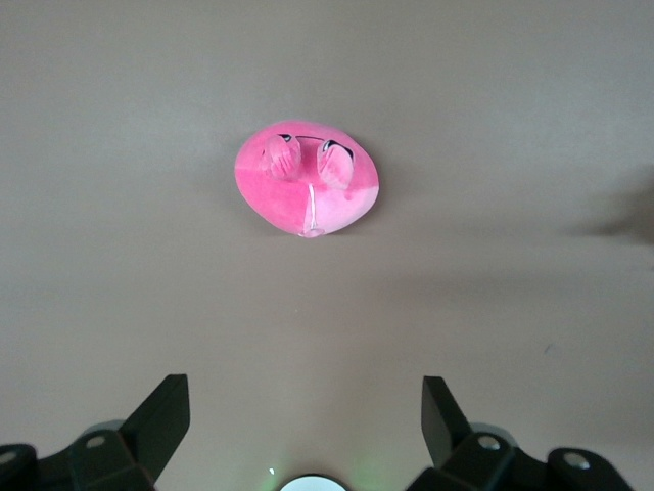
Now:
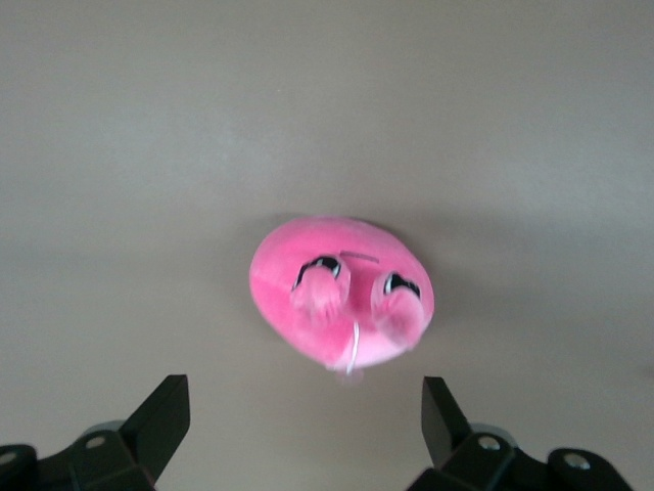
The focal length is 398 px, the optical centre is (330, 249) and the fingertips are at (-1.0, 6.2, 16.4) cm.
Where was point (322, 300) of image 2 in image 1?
[277, 155]
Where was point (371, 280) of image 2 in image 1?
[316, 149]
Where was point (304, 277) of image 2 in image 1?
[265, 147]
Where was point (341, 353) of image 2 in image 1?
[305, 213]
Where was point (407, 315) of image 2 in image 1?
[338, 161]
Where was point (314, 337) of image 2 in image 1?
[284, 204]
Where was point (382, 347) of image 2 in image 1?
[333, 203]
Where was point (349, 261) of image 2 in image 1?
[301, 140]
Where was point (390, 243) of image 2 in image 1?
[336, 131]
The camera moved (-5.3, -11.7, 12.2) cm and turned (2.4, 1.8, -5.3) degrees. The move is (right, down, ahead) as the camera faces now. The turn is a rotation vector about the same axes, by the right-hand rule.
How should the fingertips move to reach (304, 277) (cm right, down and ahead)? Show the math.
Same point in image 1: (265, 147)
Lens distortion: small
Without the rotation = (265, 147) rotated by (-2.4, -1.8, 5.3) degrees = (262, 158)
Shift in y = 158 - 277 = -119 px
Pixels from centre = 158 - 249 = -91 px
Depth = (focal length * move down - pixels from centre * move ahead) / shift = (398 * (-11.7) - (-91) * 12.2) / (-119) = (-4656.6 - (-1110.2)) / (-119) = -3546.4 / (-119) = 29.8 cm
Right of the camera = (x - centre x) * depth / focal length = (304 - 330) * 29.8 / 398 = -1.9 cm
Down from the camera = (y - centre y) * depth / focal length = (277 - 249) * 29.8 / 398 = 2.1 cm
Offset = (right, down, depth) - fingertips = (-1.9, 2.1, 29.8) - (-1.0, 6.2, 16.4) = (-0.9, -4.1, 13.4) cm
Between the fingers? no
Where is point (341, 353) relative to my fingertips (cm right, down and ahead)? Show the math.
Same point in image 1: (305, 213)
Lens distortion: small
Without the rotation = (305, 213) rotated by (-2.4, -1.8, 5.3) degrees = (295, 227)
Shift in y = 227 - 353 = -126 px
Pixels from centre = 227 - 249 = -22 px
Depth = (focal length * move down - pixels from centre * move ahead) / shift = (398 * (-11.7) - (-22) * 12.2) / (-126) = (-4656.6 - (-268.4)) / (-126) = -4388.2 / (-126) = 34.8 cm
Right of the camera = (x - centre x) * depth / focal length = (341 - 330) * 34.8 / 398 = 1.0 cm
Down from the camera = (y - centre y) * depth / focal length = (353 - 249) * 34.8 / 398 = 9.1 cm
Offset = (right, down, depth) - fingertips = (1.0, 9.1, 34.8) - (-1.0, 6.2, 16.4) = (2.0, 2.9, 18.4) cm
Between the fingers? no
